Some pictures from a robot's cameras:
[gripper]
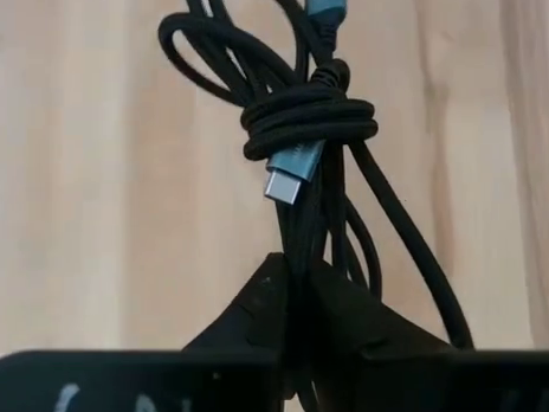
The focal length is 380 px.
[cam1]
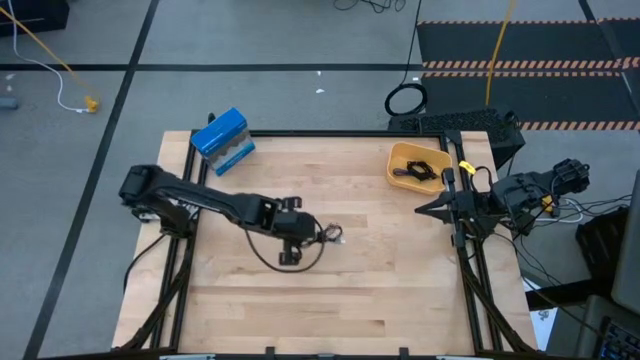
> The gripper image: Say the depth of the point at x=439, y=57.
227 millimetres
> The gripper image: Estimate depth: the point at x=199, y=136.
232 millimetres
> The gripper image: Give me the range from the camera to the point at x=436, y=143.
222 millimetres
